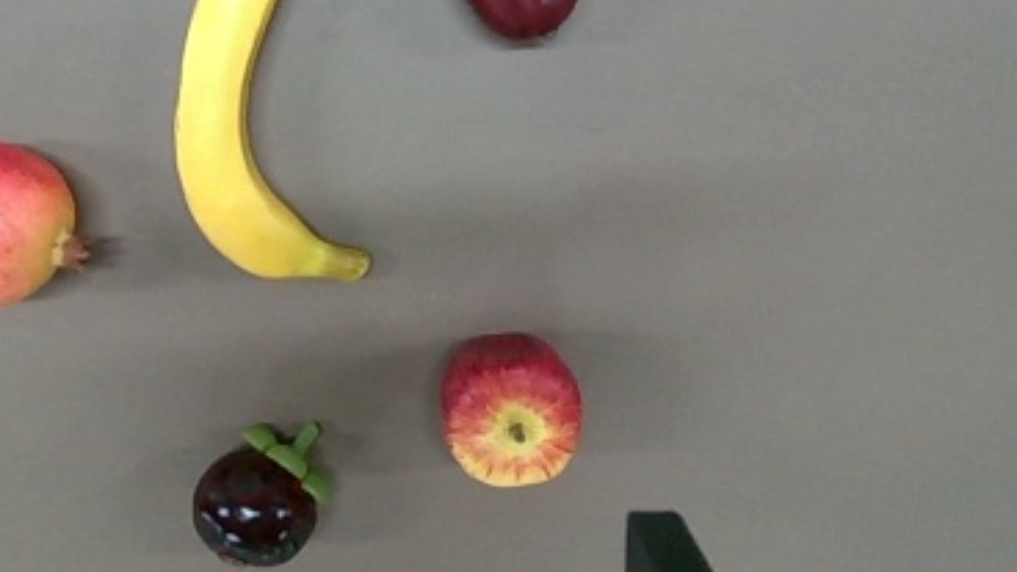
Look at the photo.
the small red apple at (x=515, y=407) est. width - 6 cm
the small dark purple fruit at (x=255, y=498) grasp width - 6 cm
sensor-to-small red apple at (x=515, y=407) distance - 49 cm
